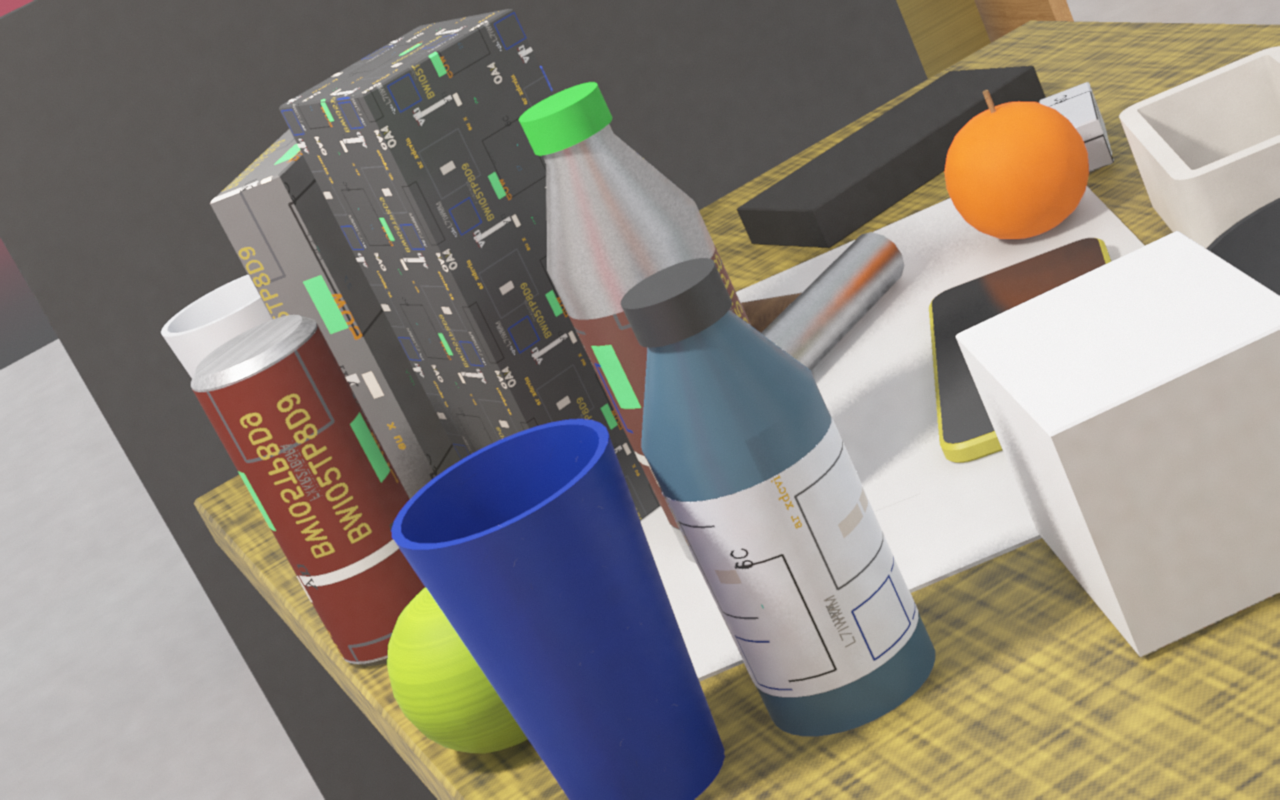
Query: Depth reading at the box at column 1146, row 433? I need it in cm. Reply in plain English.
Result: The box at column 1146, row 433 lies at roughly 58.9 centimetres from the camera.
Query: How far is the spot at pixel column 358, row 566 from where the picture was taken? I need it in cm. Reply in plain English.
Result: The depth of the spot at pixel column 358, row 566 is 81.9 centimetres.
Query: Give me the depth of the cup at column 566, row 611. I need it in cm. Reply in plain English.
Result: Looking through the camera, the cup at column 566, row 611 is about 61.4 centimetres away.
